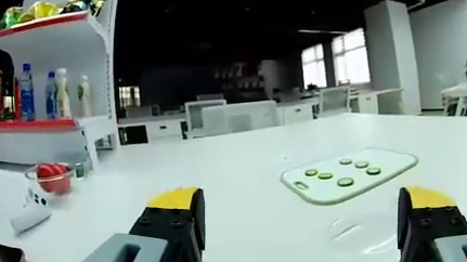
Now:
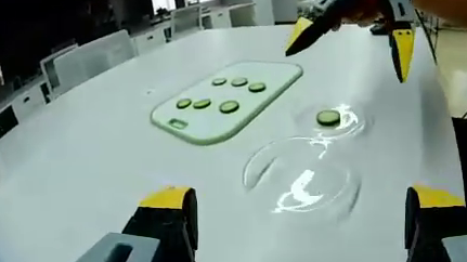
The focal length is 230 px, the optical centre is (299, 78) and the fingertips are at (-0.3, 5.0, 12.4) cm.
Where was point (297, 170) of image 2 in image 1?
[372, 235]
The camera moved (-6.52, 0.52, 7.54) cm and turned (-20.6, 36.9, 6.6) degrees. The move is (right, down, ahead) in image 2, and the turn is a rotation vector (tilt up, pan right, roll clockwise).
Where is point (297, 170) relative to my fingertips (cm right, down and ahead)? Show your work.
In image 1: (372, 235)
Lens distortion: too large to triangulate
Depth by eye ≈ 22.0 cm
Right of the camera ≈ -0.2 cm
Down from the camera ≈ 9.3 cm
From the fingertips = (right, down, depth) - fingertips = (-0.2, 9.3, 22.0) - (-0.3, 5.0, 12.4) = (0.1, 4.3, 9.6) cm
Is that point where the fingertips would close? no
